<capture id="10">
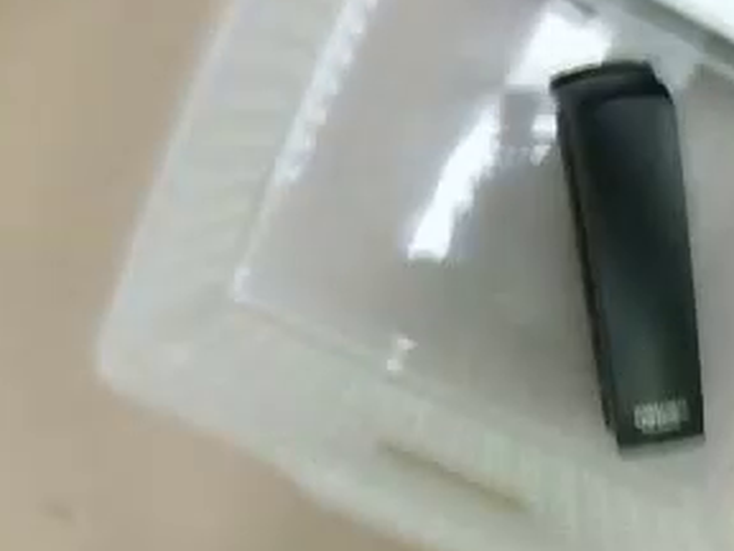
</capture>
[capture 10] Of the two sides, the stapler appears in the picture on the right.
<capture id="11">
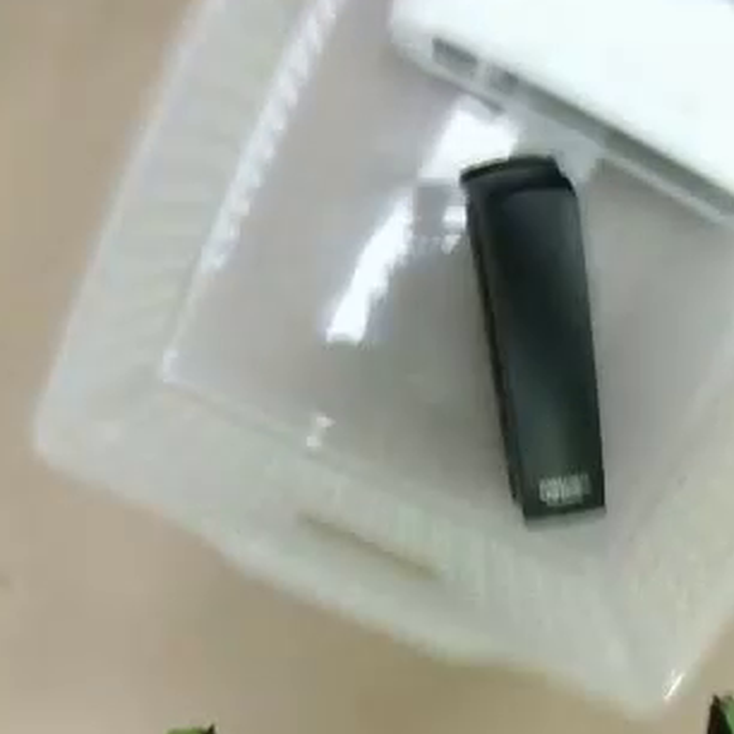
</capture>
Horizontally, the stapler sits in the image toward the right.
